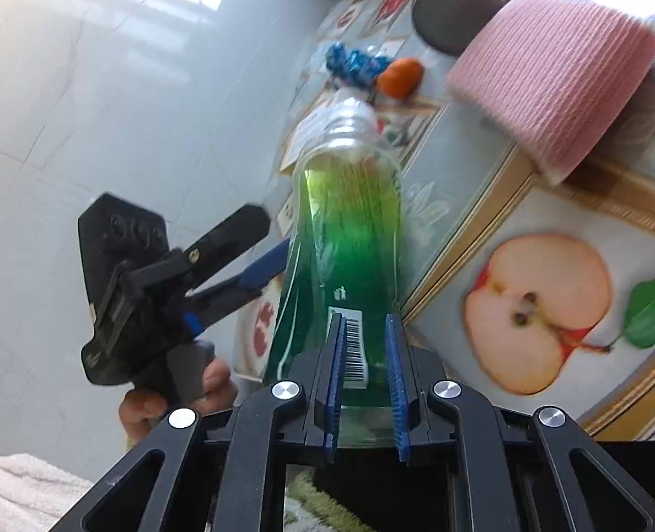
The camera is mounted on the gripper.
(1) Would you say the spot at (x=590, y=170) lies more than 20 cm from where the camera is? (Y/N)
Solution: N.
